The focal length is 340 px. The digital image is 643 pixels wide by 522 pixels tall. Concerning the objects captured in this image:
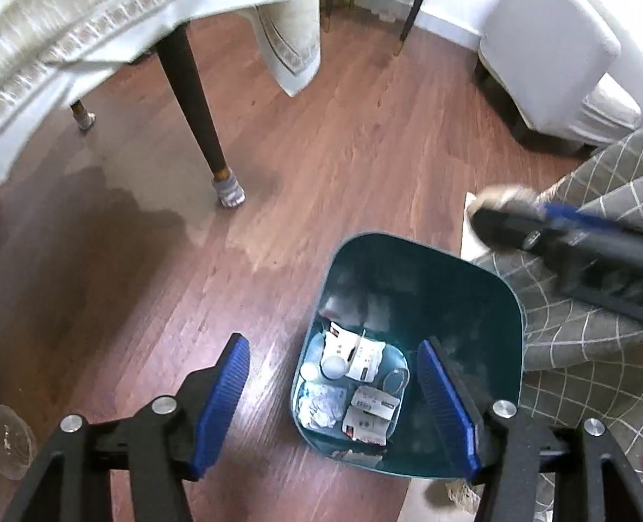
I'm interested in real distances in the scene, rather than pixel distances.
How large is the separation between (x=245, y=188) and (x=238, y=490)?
22.73 inches

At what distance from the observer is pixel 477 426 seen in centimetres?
7.0

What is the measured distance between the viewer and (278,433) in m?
0.478

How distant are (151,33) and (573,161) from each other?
1.424 m

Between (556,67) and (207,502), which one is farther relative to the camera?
(556,67)

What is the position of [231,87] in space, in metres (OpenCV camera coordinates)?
(-0.262, -0.498, 0.842)

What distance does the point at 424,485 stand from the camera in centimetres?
46.1

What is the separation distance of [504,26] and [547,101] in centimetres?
34.8

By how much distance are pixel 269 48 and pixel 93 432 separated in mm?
432

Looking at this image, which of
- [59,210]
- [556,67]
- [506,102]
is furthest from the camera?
[506,102]

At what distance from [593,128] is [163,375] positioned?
1400mm

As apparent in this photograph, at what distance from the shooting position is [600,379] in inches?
10.22

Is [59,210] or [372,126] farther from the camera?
[372,126]

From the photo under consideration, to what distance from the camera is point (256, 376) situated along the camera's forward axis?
516mm

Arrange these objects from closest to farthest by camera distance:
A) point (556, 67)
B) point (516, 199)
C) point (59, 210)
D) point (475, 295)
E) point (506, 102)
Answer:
point (516, 199)
point (475, 295)
point (59, 210)
point (556, 67)
point (506, 102)

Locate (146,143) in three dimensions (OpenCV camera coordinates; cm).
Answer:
(-43.1, -28.6, 70.3)

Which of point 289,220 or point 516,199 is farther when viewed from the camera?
point 289,220

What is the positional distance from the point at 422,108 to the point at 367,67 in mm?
259

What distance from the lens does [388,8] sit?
1280 mm

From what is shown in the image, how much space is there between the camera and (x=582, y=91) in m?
0.656

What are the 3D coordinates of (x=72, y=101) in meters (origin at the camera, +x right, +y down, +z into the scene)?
(-0.156, -0.098, 0.147)

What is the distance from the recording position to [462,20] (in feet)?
3.963

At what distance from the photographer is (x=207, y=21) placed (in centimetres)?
105.0
